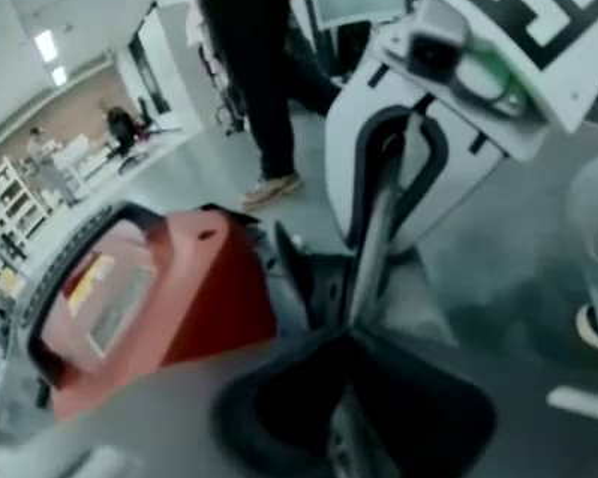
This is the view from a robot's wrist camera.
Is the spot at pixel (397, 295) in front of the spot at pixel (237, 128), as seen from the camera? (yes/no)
Yes
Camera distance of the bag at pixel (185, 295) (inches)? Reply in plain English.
Measured from the camera, the bag at pixel (185, 295) is 4.7 inches away.
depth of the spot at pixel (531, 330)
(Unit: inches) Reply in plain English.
Judging by eye, the spot at pixel (531, 330) is 12.6 inches from the camera.
